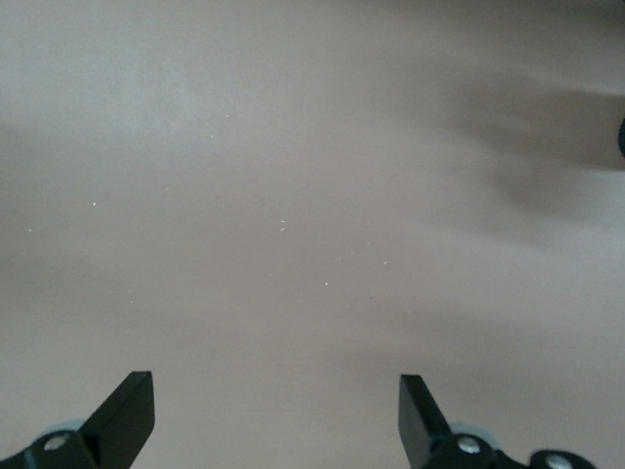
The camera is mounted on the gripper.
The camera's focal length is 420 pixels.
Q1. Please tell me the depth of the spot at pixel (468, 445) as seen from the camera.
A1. ~0.104 metres.

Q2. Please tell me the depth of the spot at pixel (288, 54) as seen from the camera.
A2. ~0.548 metres.

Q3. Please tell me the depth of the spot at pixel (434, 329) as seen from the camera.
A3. ~0.588 metres.

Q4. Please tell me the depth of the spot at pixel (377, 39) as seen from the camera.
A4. ~0.542 metres.

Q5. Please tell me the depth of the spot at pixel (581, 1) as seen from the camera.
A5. ~0.529 metres.

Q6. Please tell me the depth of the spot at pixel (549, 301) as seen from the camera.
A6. ~0.578 metres.

